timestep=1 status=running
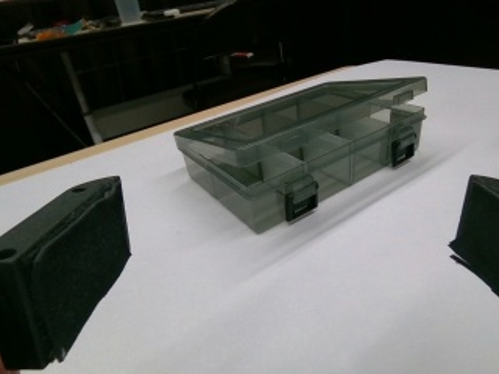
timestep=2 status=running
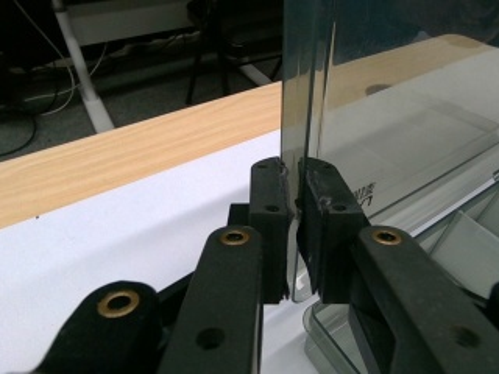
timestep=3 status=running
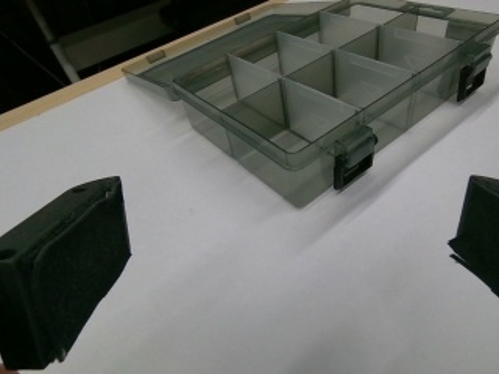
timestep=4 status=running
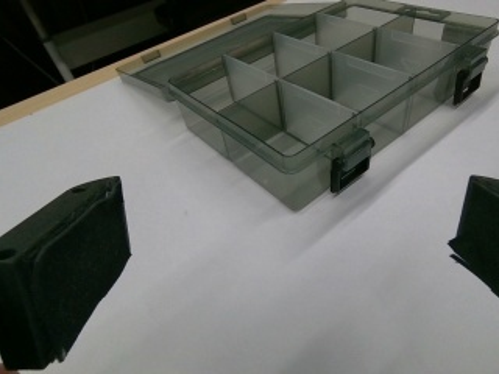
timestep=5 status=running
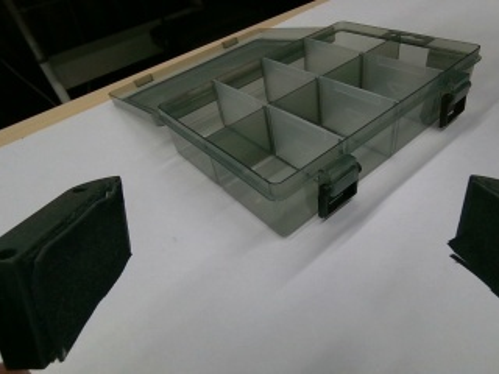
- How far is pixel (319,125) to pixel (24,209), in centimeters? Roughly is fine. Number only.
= 22
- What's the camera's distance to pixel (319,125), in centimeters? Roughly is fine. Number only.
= 26
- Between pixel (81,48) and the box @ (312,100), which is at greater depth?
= pixel (81,48)
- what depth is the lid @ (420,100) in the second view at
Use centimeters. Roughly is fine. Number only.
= 14
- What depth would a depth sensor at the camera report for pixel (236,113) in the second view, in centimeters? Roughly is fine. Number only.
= 34
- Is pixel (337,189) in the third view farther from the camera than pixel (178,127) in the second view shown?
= no
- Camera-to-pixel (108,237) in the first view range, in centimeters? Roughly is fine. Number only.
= 8
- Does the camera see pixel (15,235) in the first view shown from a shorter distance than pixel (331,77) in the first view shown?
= yes
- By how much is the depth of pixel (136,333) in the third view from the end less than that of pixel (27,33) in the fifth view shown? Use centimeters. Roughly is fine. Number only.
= 115
